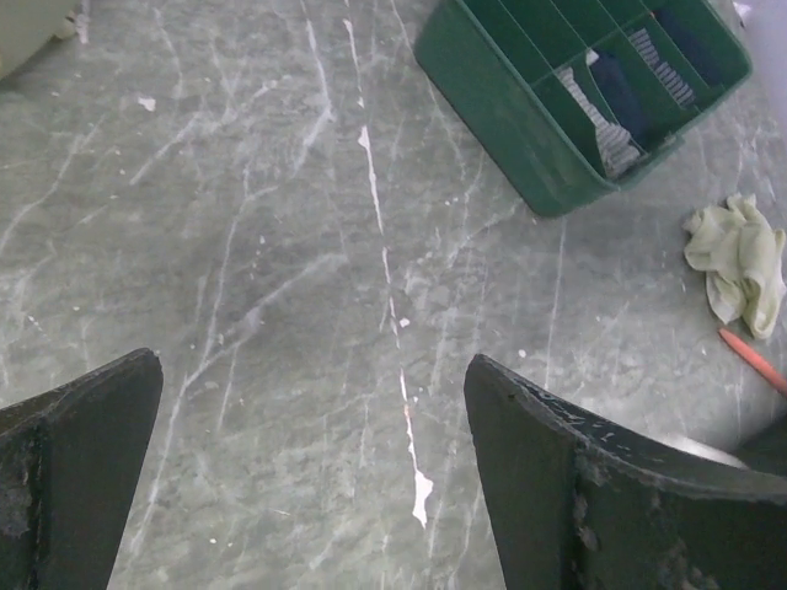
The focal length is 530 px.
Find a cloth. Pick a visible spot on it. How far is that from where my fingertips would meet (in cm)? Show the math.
Where the fingertips would meet: pixel (309, 360), depth ≈ 14.9 cm
Cloth: pixel (733, 251), depth ≈ 53.5 cm
Ahead = object depth - fingertip depth = 53.5 - 14.9 = 38.6 cm
Right of the fingertips ≈ 41.6 cm
Down from the fingertips ≈ -6.5 cm
Straight-line distance = sqrt(ahead^2 + right^2 + down^2) = sqrt(38.6^2 + 41.6^2 + (-6.5)^2) = 57.1 cm
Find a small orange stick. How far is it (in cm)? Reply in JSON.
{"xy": [740, 347], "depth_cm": 53.5}
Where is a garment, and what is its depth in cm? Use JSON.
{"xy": [672, 80], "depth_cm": 52.9}
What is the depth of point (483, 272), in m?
0.461
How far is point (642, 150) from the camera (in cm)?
50.2
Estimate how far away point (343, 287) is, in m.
0.413
